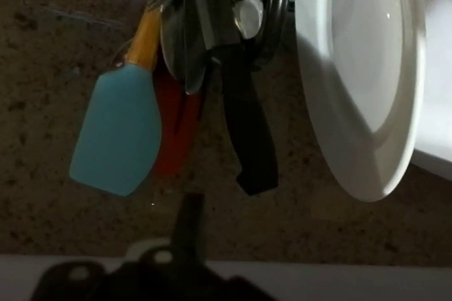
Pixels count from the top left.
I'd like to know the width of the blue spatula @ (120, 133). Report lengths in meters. 0.047 meters
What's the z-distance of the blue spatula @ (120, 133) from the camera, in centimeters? 33.3 centimeters
